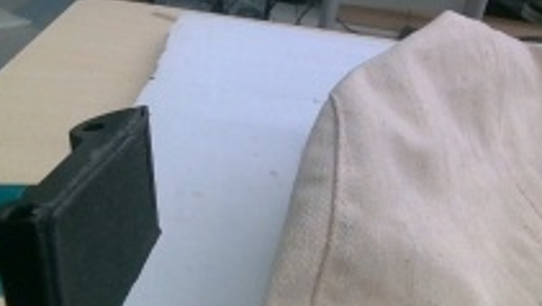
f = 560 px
Estimate, in the real 3D scene, the distance from point x=455, y=32 to point x=288, y=75. Use cm. Return JSON. -> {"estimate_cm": 17.4}
How much more distant than point x=1, y=230 is point x=540, y=263? Use cm. Return JSON. -> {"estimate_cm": 10.6}
Tell me how far into the scene point x=288, y=75 sits, measured from the camera. Use cm. Return JSON. -> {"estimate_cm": 37.5}
Who's farther from the camera here, point x=455, y=32 or point x=52, y=111? Return JSON. -> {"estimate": "point x=52, y=111"}
